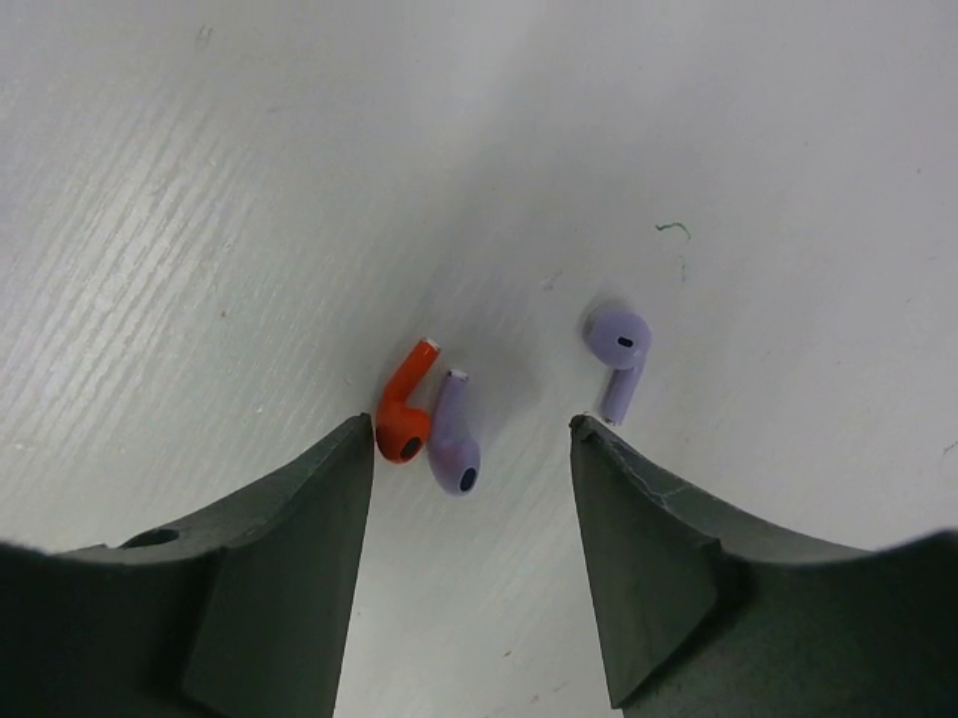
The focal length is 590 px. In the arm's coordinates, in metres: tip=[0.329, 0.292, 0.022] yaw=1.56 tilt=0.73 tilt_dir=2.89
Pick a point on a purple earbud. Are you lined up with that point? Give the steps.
Purple earbud: at (454, 449)
Where the gripper would land if lowered straight down: (464, 416)
Error right in the image ≈ -0.003 m
Error up in the image ≈ -0.008 m
Image right, in the arm's axes = (cos(yaw), sin(yaw)) = (cos(1.56), sin(1.56)) = (0.011, 1.000)
Image up, in the arm's axes = (-sin(yaw), cos(yaw)) = (-1.000, 0.011)
Move = error right * image right + error up * image up = -0.003 * (0.011, 1.000) + (-0.008) * (-1.000, 0.011) = (0.008, -0.003) m
Goal = tip + move = (0.329, 0.292) + (0.008, -0.003) = (0.337, 0.289) m
Length of the move = sqrt(0.008^2 + (-0.003)^2) = 0.009 m
Lined up (within 0.02 m)? 0.009 < 0.02, so yes
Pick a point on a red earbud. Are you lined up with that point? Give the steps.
Red earbud: at (400, 425)
Where the gripper would land if lowered straight down: (464, 416)
Error right in the image ≈ -0.017 m
Error up in the image ≈ 0.000 m
Image right, in the arm's axes = (cos(yaw), sin(yaw)) = (cos(1.56), sin(1.56)) = (0.011, 1.000)
Image up, in the arm's axes = (-sin(yaw), cos(yaw)) = (-1.000, 0.011)
Move = error right * image right + error up * image up = -0.017 * (0.011, 1.000) + 0.000 * (-1.000, 0.011) = (0.000, -0.017) m
Goal = tip + move = (0.329, 0.292) + (0.000, -0.017) = (0.329, 0.275) m
Length of the move = sqrt(0.000^2 + (-0.017)^2) = 0.017 m
Lined up (within 0.02 m)? 0.017 < 0.02, so yes
